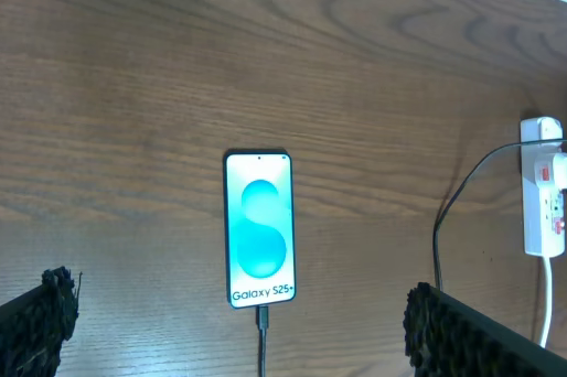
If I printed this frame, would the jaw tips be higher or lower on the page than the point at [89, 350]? Higher.
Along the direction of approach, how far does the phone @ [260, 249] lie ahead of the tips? Approximately 230 millimeters.
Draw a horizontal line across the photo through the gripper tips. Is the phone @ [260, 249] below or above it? Above.
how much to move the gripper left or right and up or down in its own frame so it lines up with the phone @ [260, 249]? 22 millimeters to the right and 157 millimeters down.
